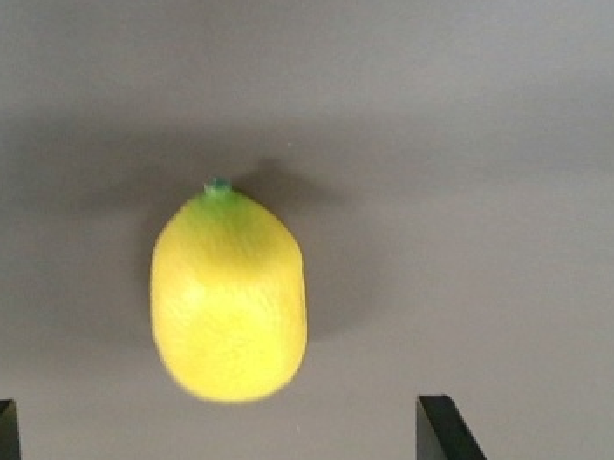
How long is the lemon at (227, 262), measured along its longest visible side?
82 mm

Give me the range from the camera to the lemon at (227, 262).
239 mm

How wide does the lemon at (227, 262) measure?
58 mm

